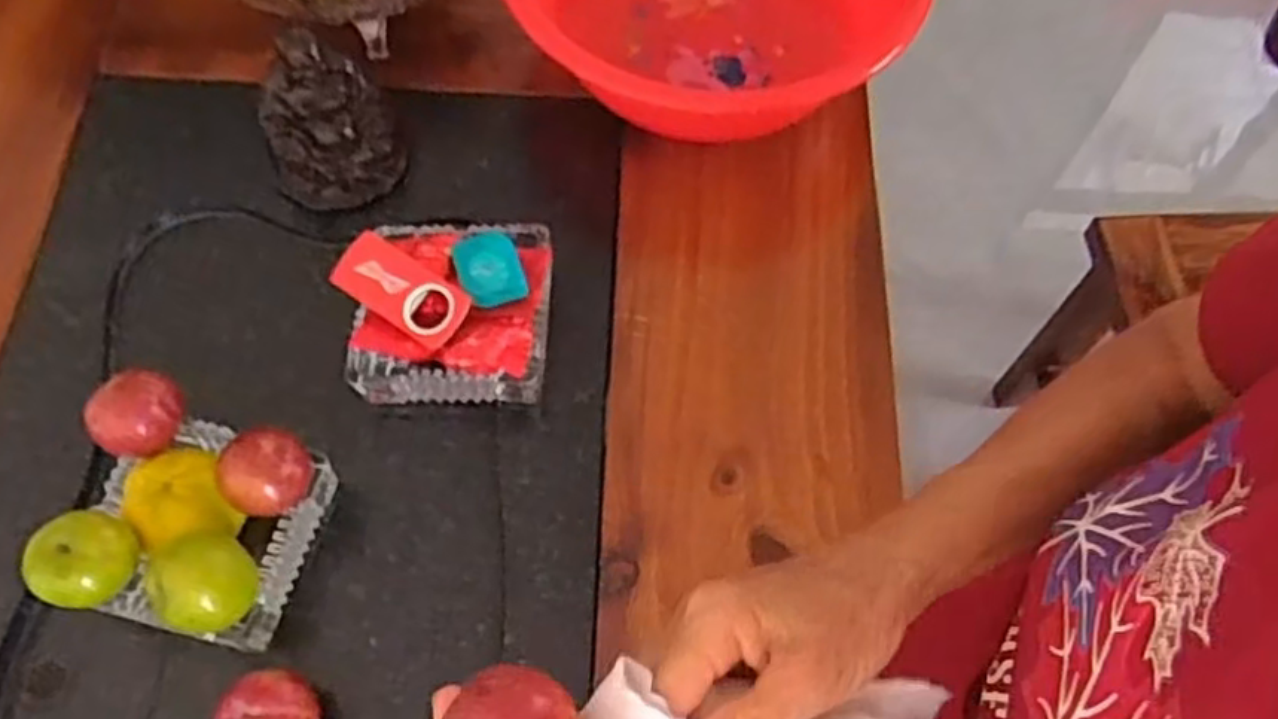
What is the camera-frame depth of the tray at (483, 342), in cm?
62.6
